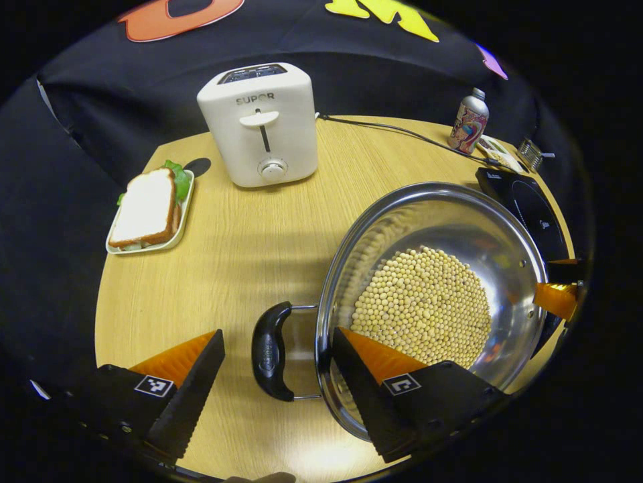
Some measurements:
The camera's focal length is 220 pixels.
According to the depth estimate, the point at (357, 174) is 290mm from the camera.
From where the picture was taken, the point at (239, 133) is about 180mm away.
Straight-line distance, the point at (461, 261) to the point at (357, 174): 189mm.
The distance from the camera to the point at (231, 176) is 245mm.
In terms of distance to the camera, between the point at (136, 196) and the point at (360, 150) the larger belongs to the point at (360, 150).
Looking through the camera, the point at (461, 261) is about 216mm away.
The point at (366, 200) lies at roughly 265mm from the camera.
